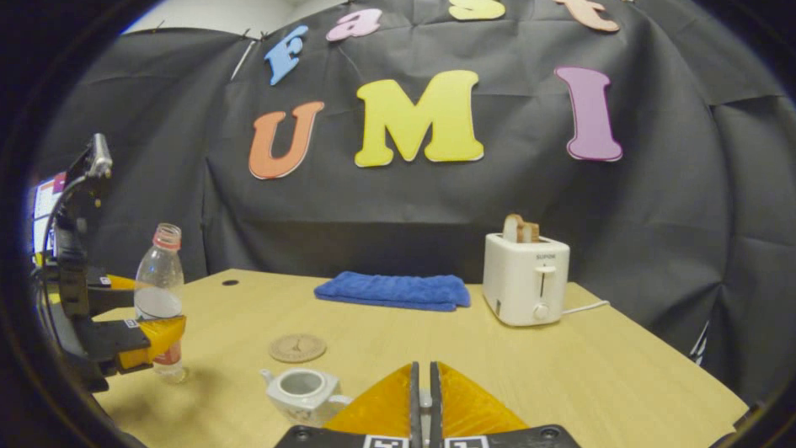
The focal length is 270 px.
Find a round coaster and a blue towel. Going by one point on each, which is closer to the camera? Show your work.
Round coaster: at (299, 347), depth ~ 36.7 cm
Blue towel: at (437, 292), depth ~ 62.3 cm
Depths: 36.7 < 62.3
Answer: round coaster
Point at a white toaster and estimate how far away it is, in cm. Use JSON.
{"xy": [523, 265], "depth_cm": 43.9}
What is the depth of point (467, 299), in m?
0.59
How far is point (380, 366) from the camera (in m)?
0.34
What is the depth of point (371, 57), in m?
0.68
